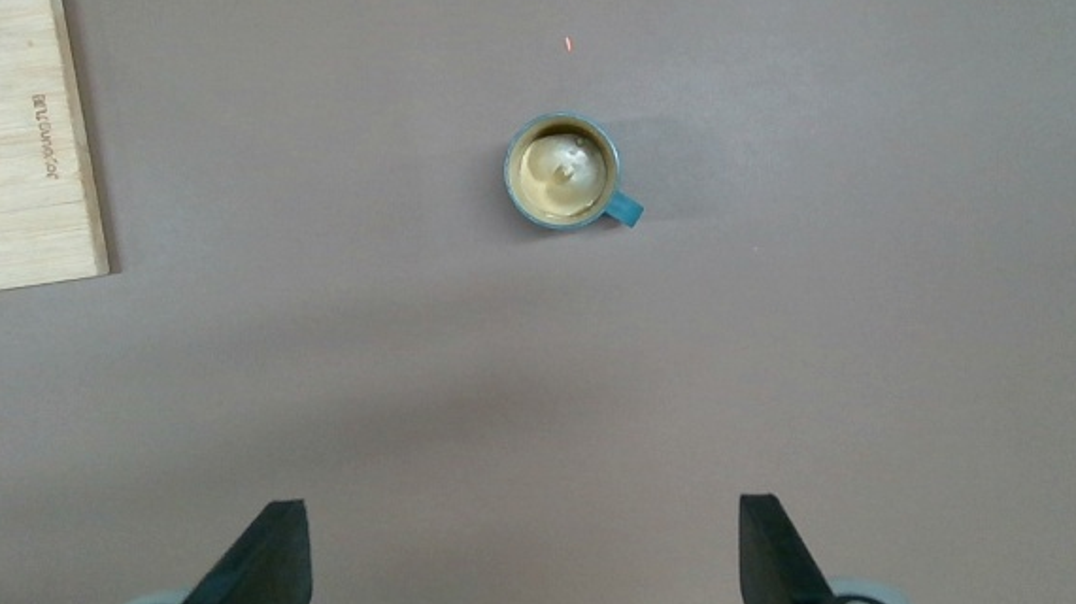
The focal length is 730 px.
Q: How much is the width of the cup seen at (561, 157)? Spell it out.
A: nine centimetres
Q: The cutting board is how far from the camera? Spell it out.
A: sixty centimetres
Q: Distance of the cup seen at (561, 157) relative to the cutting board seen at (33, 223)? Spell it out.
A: forty-four centimetres
